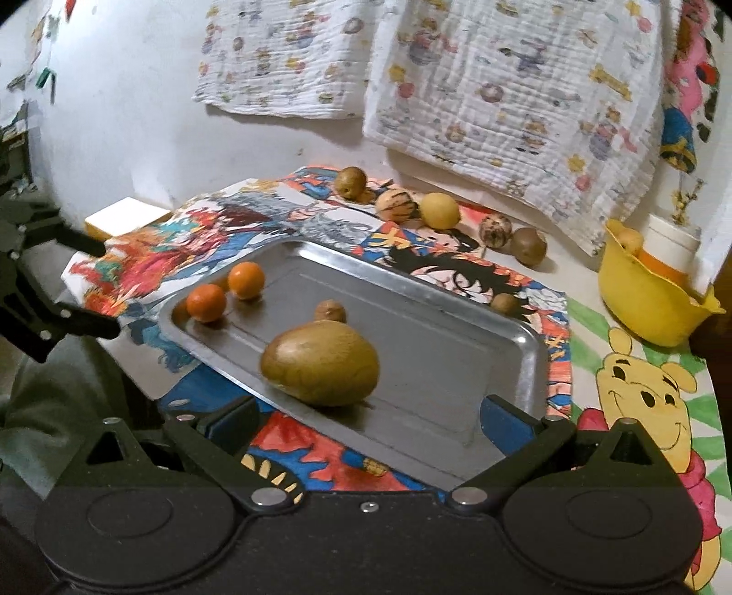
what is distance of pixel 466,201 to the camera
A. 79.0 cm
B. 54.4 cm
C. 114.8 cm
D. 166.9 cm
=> B. 54.4 cm
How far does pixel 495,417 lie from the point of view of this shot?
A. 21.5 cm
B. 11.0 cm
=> B. 11.0 cm
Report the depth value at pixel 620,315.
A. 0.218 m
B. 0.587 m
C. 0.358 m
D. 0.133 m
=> C. 0.358 m
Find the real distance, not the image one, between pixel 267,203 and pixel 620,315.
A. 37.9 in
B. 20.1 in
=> B. 20.1 in
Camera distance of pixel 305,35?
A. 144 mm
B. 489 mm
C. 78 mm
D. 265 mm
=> B. 489 mm
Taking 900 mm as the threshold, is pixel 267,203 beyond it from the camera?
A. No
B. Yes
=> A. No
